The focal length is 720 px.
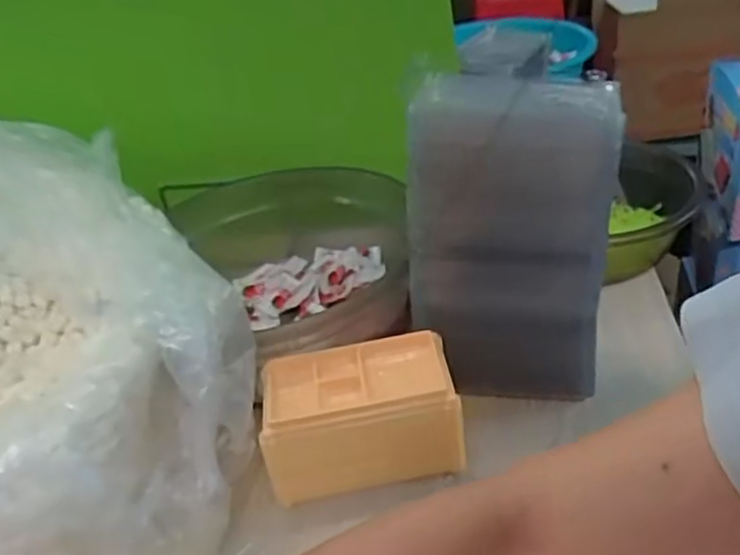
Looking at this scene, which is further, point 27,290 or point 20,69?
point 20,69

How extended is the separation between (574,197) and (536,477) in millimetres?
219

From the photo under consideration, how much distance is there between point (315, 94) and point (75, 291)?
263mm

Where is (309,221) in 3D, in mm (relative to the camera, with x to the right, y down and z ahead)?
(-69, -65, 835)

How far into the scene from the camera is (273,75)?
0.596 m

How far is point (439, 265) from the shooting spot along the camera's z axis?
541 millimetres

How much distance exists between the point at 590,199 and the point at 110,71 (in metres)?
0.446

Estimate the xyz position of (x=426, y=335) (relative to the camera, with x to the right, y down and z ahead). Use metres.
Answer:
(0.044, 0.045, 0.560)

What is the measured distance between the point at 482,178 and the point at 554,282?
9.6 cm

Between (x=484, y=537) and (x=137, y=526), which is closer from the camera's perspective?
(x=484, y=537)

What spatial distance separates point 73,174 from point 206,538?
36.4 cm

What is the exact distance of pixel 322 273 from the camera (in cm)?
76.7

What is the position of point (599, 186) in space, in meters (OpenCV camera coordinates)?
(0.155, -0.061, 0.477)

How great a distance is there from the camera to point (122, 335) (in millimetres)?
534

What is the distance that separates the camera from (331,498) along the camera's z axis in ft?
1.765

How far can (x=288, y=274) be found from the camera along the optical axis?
0.792 m

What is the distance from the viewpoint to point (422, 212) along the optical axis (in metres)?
0.518

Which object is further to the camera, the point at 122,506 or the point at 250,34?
the point at 250,34

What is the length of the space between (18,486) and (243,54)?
0.348 meters

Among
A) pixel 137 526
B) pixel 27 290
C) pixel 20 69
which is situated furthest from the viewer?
pixel 20 69

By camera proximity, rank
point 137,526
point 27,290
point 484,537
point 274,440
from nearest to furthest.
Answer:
1. point 484,537
2. point 137,526
3. point 274,440
4. point 27,290

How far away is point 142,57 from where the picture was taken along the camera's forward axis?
628 mm

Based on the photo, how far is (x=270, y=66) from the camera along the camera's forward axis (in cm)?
58.4
